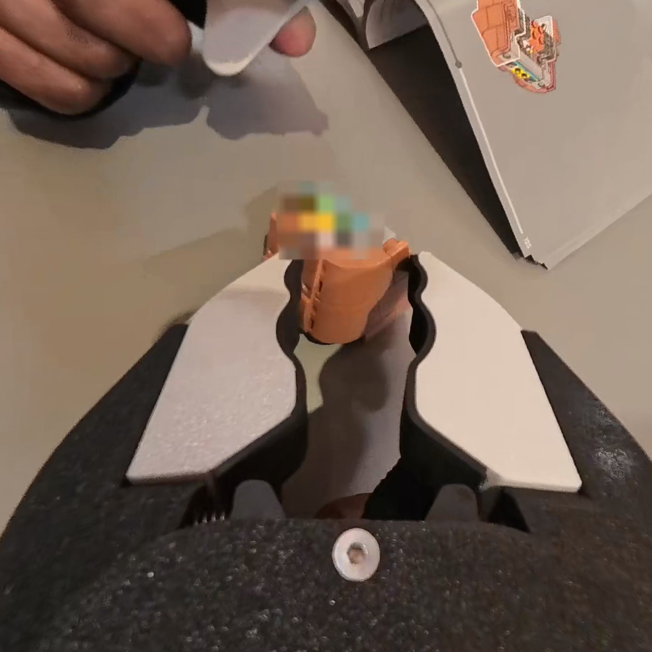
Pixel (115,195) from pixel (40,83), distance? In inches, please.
2 inches

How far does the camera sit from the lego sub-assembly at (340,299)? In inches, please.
5 inches

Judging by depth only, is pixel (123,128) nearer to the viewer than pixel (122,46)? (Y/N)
N

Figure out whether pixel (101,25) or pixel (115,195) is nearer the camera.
pixel (101,25)

